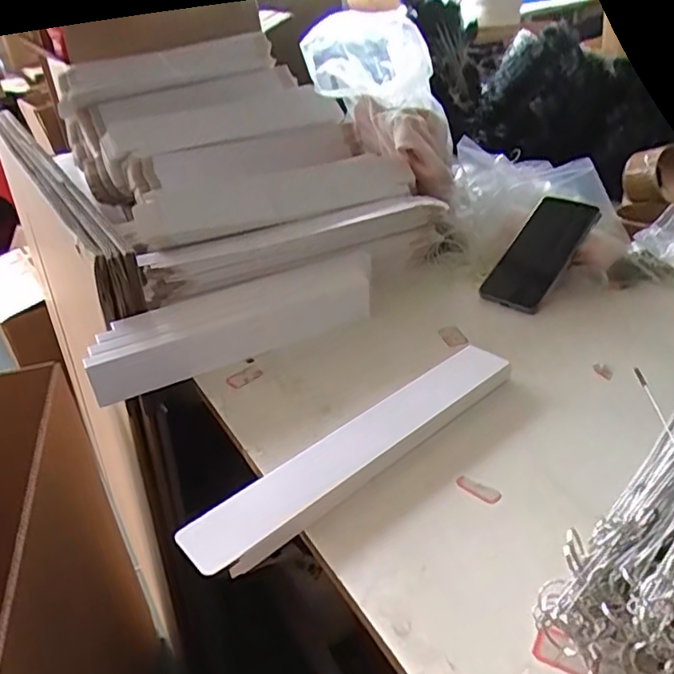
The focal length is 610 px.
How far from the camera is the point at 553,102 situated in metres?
0.911

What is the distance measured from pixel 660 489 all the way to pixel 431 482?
162mm

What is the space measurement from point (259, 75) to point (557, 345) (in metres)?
0.616

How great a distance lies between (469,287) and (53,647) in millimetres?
1024

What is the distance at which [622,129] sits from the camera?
84.5 cm

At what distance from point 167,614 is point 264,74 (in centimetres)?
97.9

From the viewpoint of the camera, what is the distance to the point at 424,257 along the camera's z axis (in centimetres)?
77.7

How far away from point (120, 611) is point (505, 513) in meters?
0.956

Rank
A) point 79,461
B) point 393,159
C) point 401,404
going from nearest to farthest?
point 401,404, point 393,159, point 79,461

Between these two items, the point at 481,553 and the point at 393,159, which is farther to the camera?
the point at 393,159

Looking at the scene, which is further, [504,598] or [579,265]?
[579,265]

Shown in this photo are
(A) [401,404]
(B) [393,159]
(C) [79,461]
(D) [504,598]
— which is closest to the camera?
(D) [504,598]

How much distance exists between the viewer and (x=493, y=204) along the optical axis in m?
0.776

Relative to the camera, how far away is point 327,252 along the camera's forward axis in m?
0.717

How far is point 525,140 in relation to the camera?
934 millimetres

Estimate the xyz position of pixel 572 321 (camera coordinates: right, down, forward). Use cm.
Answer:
(25.3, -1.7, 65.5)

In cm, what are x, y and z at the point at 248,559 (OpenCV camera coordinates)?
(-6.2, 15.7, 43.1)

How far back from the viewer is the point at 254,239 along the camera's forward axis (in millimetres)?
720

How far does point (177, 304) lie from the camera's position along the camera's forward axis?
664 millimetres

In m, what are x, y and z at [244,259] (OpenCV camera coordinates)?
(-0.106, -0.089, 0.701)

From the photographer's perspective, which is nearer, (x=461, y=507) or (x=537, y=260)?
(x=461, y=507)

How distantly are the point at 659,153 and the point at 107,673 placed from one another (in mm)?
1256

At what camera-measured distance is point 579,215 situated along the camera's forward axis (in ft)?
2.312
